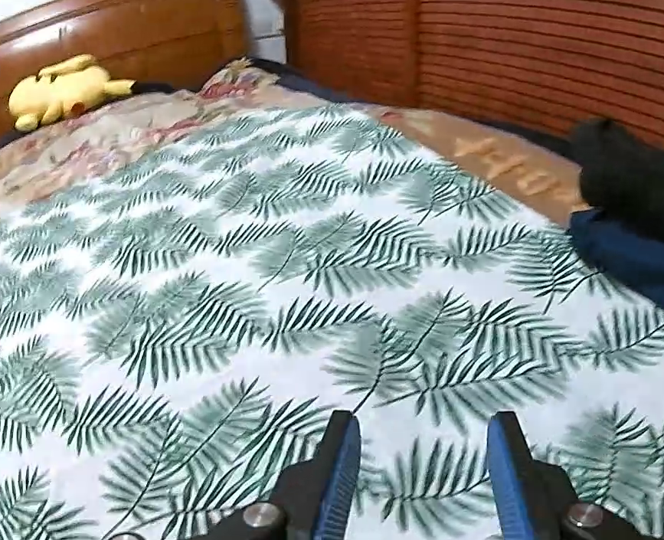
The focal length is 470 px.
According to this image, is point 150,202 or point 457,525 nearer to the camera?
point 457,525

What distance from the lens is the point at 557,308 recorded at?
0.398 meters

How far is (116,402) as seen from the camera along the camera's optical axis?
0.381 metres

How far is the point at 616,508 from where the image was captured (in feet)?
0.689

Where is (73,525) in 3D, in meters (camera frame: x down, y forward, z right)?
(0.178, 0.272, -0.202)

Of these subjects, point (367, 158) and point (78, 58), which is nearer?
point (367, 158)

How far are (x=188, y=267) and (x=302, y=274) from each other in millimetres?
154

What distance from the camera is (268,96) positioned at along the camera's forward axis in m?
1.308

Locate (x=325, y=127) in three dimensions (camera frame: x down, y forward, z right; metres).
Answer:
(-0.250, 0.804, -0.017)

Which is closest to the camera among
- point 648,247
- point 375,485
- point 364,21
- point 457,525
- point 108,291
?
point 457,525

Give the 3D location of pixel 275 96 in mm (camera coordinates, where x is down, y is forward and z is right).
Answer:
(-501, 1299, -179)

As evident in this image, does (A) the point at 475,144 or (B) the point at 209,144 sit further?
(B) the point at 209,144

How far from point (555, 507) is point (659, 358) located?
30.8 cm

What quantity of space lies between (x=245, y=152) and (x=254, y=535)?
0.844 metres

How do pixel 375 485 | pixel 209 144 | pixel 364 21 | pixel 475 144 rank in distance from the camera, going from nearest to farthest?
pixel 375 485 < pixel 475 144 < pixel 209 144 < pixel 364 21

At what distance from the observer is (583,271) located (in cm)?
41.1

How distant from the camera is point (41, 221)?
2.552ft

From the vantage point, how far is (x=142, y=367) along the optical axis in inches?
16.43

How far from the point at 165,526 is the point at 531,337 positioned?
0.328 m

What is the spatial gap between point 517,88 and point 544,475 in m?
0.875

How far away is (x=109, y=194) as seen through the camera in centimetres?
84.5

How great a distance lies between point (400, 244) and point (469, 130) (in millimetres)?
286

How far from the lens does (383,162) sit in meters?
0.672
